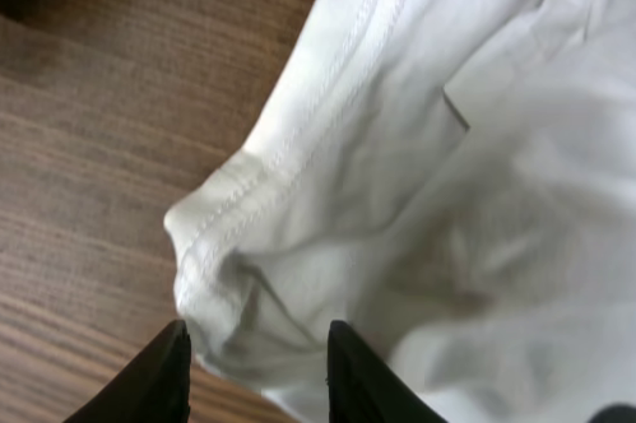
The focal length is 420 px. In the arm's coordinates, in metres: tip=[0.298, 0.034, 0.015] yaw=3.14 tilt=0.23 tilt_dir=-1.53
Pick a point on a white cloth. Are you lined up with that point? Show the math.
White cloth: at (432, 207)
Going straight down, the gripper lands at: (260, 288)
Error right in the picture ≈ 0.049 m
Error up in the picture ≈ 0.024 m
Picture right, in the arm's axes = (cos(yaw), sin(yaw)) = (cos(3.14), sin(3.14)) = (-1.000, 0.002)
Picture up, in the arm's axes = (-sin(yaw), cos(yaw)) = (-0.002, -1.000)
Move = error right × picture right + error up × picture up = 0.049 × (-1.000, 0.002) + 0.024 × (-0.002, -1.000) = (-0.049, -0.024) m
Goal = tip + move = (0.298, 0.034) + (-0.049, -0.024) = (0.249, 0.010) m
Distance to move = √((-0.049)² + (-0.024)²) = 0.055 m
Lined up (within 0.02 m)? 0.055 ≥ 0.02, so no
